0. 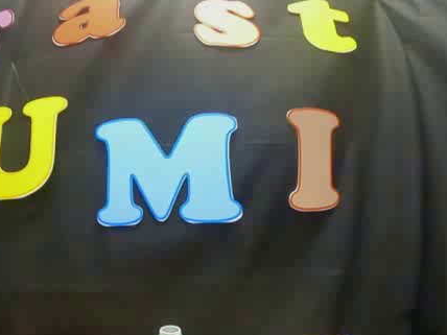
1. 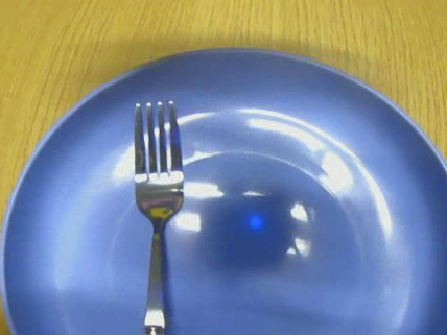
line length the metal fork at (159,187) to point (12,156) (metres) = 0.088
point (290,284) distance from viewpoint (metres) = 0.142
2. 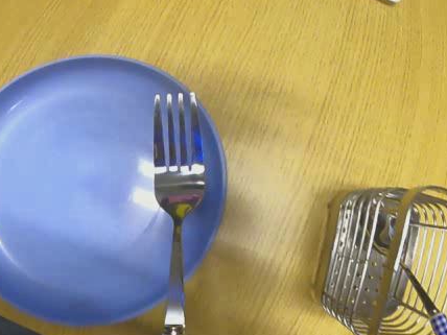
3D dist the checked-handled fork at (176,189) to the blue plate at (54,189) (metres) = 0.110
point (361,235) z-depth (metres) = 0.199
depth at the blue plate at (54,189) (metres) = 0.231
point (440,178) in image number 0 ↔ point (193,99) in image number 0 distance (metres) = 0.724
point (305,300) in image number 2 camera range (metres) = 0.240
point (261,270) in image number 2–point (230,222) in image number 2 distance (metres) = 0.047
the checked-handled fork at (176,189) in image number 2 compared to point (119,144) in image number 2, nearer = checked-handled fork at (176,189) in image number 2
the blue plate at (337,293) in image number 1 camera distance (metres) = 0.141
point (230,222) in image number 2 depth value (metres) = 0.245
